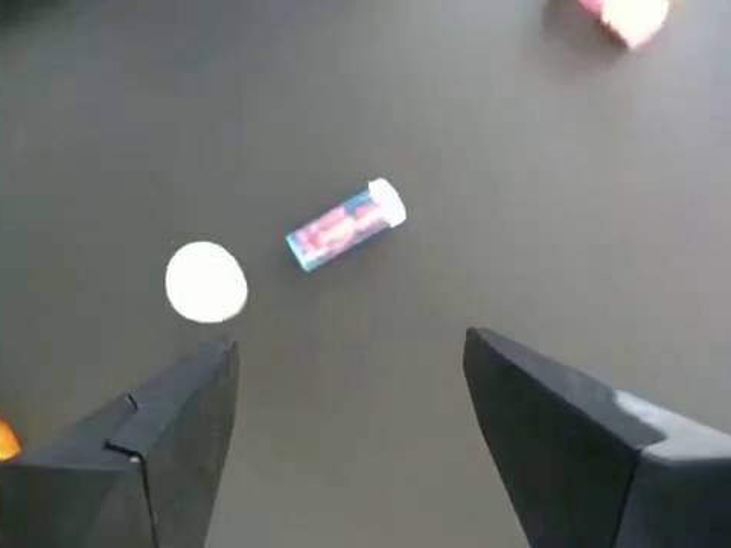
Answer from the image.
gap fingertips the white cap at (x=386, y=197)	17.0 centimeters.
